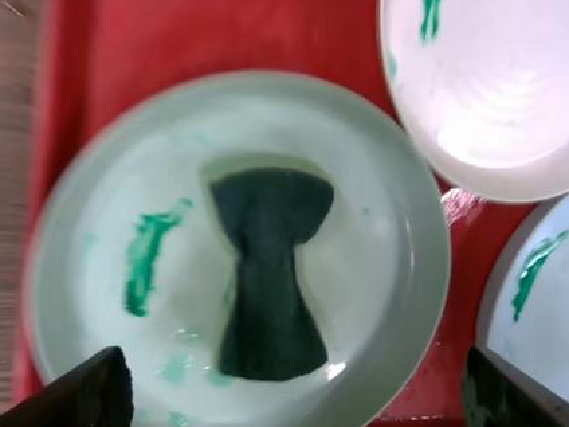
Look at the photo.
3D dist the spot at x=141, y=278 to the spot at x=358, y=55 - 0.140 metres
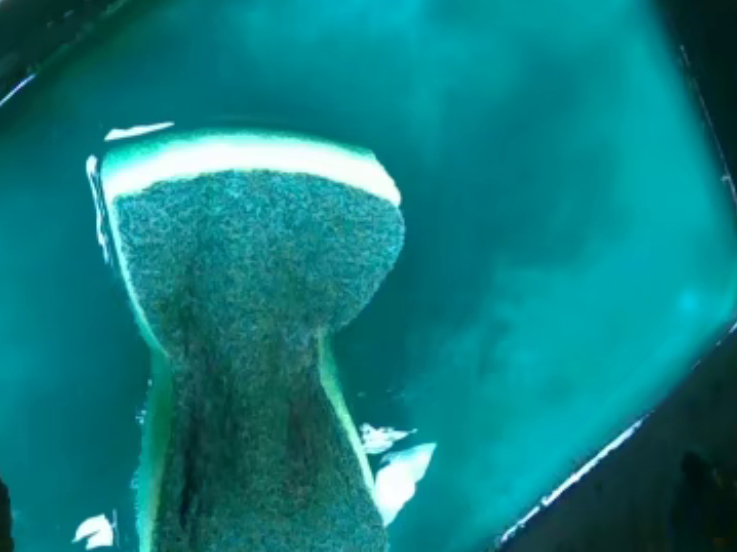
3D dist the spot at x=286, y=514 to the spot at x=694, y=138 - 0.143 metres
